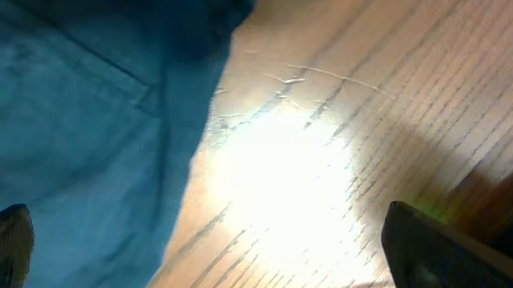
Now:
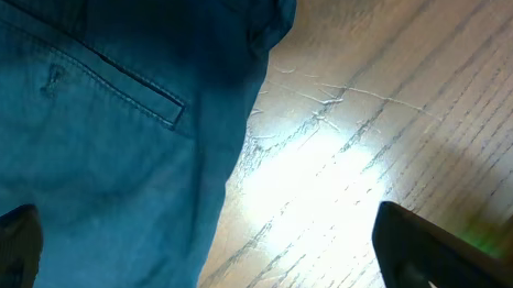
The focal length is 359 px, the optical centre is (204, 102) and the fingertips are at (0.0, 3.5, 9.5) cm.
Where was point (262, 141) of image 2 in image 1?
[227, 119]
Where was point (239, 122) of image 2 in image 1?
[202, 100]
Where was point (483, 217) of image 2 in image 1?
[431, 188]
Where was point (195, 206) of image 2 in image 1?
[160, 181]
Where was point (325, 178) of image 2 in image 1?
[287, 153]
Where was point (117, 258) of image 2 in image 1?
[85, 235]
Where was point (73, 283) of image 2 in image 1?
[42, 259]
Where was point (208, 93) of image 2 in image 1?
[173, 73]
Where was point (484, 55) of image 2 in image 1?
[433, 38]
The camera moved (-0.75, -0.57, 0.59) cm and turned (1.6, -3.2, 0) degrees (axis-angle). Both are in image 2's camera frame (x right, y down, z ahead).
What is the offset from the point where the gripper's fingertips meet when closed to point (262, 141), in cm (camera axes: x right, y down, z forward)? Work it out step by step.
Match in image 1: (227, 119)
Lens distortion: small
Corrected for the turn = (227, 119) rotated by (-1.6, 3.2, 0) degrees = (247, 129)
Parallax in x = 247 − 262 = -15 px
Pixels from centre = 247 − 204 = 43 px
Depth = (focal length × move right − pixels from centre × move ahead) ÷ parallax = (359 × (-0.75) − 43 × 0.59) ÷ (-15) = (-269.25 − 25.37) ÷ (-15) = -294.62 ÷ (-15) = 19.6 cm
Right of the camera = (x − centre x) × depth ÷ focal length = (262 − 204) × 19.6 ÷ 359 = 3.2 cm
Down from the camera = (y − centre y) × depth ÷ focal length = (141 − 102) × 19.6 ÷ 359 = 2.1 cm
Offset = (right, down, depth) − fingertips = (3.2, 2.1, 19.6) − (0.0, 3.5, 9.5) = (3.2, -1.4, 10.1) cm
Between the fingers? no
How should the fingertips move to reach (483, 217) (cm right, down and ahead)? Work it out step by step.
Match in image 1: (431, 188)
Lens distortion: small
Corrected for the turn = (431, 188) rotated by (-1.6, 3.2, 0) degrees = (462, 202)
Parallax in x = 462 − 483 = -21 px
Pixels from centre = 462 − 204 = 258 px
Depth = (focal length × move right − pixels from centre × move ahead) ÷ parallax = (359 × (-0.75) − 258 × 0.59) ÷ (-21) = (-269.25 − 152.22) ÷ (-21) = -421.47 ÷ (-21) = 20.1 cm
Right of the camera ≈ 15.9 cm
Down from the camera ≈ 6.5 cm
Offset = (right, down, depth) − fingertips = (15.9, 6.5, 20.1) − (0.0, 3.5, 9.5) = (15.9, 3.0, 10.6) cm
Between the fingers? no
